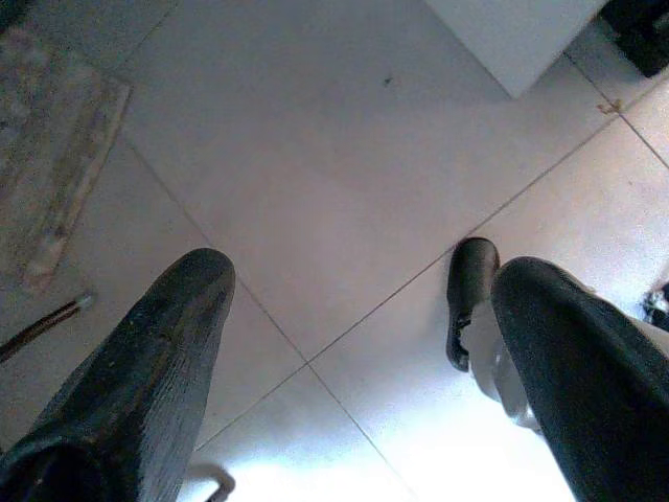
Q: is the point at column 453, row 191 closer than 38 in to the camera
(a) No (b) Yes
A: (b)
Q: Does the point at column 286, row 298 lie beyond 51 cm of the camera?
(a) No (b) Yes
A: (b)
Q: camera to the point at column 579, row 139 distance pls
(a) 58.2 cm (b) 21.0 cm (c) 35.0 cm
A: (a)
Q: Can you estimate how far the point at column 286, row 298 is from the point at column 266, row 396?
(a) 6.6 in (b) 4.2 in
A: (a)
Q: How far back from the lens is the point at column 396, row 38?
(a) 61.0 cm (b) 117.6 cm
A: (a)
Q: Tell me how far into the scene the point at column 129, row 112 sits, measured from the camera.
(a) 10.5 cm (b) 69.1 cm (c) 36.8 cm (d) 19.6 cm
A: (b)
